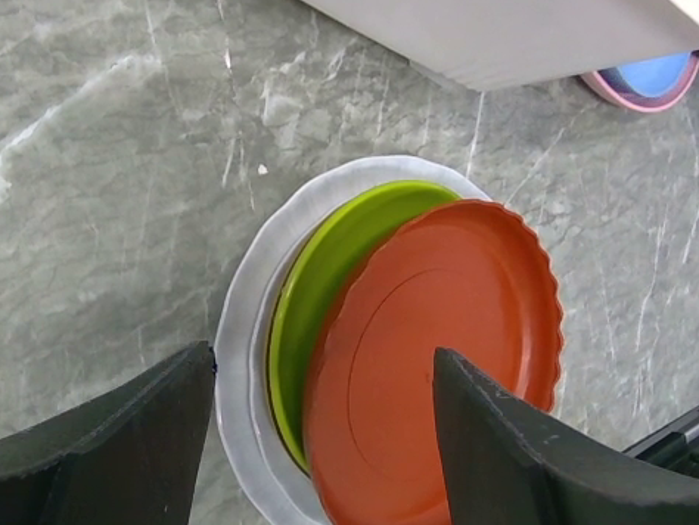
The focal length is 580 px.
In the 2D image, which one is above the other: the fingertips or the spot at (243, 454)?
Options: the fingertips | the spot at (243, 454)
the fingertips

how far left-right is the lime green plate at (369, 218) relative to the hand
0.6 inches to the right

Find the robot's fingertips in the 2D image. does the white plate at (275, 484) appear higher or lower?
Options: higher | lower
lower

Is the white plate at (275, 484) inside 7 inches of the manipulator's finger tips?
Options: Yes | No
Yes

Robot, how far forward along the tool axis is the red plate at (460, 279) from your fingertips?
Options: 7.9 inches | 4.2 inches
4.2 inches

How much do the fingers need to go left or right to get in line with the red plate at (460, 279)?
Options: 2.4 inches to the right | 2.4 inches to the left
2.4 inches to the right

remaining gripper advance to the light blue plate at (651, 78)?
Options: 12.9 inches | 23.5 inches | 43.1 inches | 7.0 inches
12.9 inches

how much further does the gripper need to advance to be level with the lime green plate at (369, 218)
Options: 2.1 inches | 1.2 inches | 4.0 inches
4.0 inches

